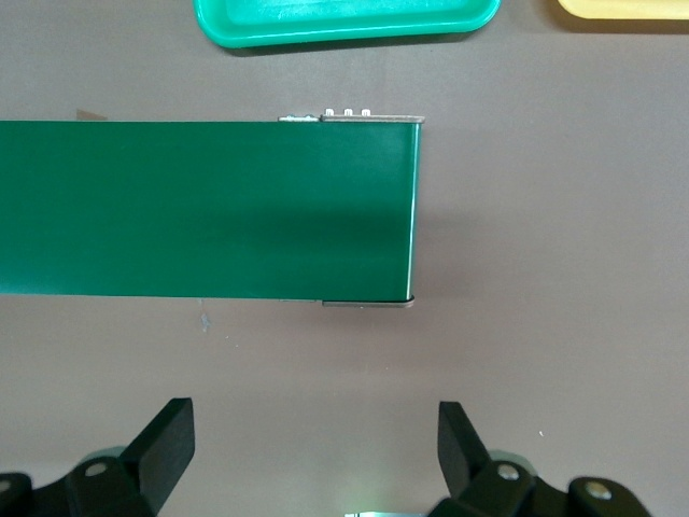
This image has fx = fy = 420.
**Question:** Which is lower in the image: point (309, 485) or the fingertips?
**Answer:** In the image, point (309, 485) appears lower than the fingertips.

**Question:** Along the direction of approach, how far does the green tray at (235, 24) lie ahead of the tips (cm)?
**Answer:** 22.6 centimeters or so.

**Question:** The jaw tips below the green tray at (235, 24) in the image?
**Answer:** Yes.

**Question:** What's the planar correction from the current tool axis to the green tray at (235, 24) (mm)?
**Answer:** The gripper should go 85 millimeters left and 241 millimeters up.

